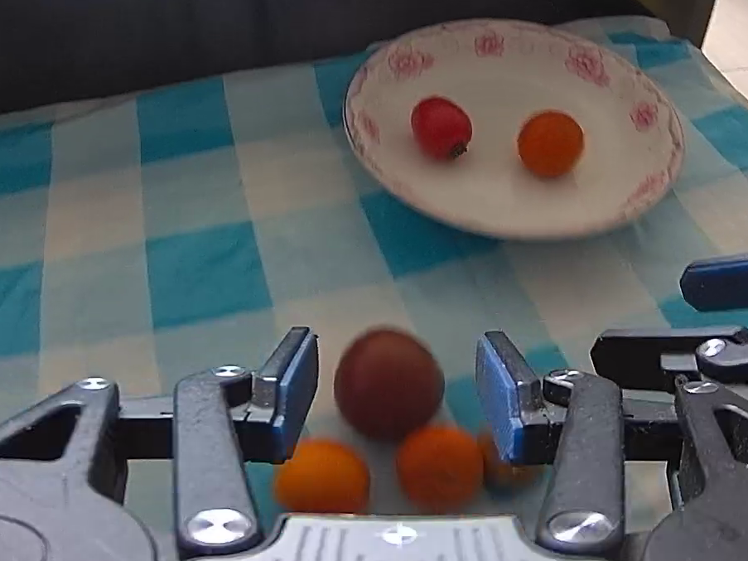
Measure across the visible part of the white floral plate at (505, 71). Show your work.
Real span ≈ 17.3 cm
Edge pixels: (346, 97), (681, 163)
Span in the image = √((681 − 346)² + (163 − 97)²) = 341 px
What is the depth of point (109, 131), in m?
0.328
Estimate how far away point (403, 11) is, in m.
0.373
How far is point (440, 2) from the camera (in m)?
0.376
